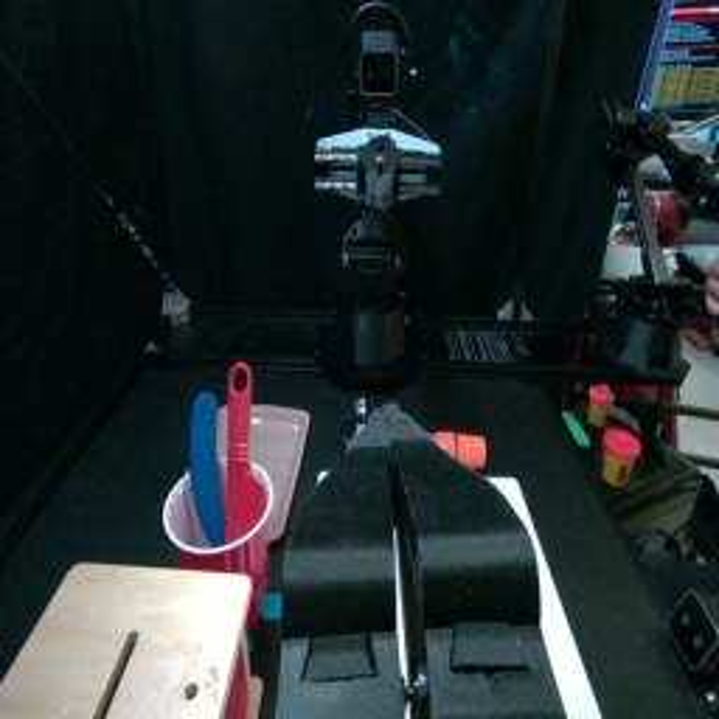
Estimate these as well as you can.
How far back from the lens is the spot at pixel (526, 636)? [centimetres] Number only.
7.0
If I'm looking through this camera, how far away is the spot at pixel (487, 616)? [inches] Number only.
2.8
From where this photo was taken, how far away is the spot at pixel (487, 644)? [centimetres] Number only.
6.9
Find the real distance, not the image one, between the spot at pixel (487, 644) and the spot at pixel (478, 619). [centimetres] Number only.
0.3
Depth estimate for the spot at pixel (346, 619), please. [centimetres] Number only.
7.0
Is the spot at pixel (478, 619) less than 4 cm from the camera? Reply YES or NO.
NO
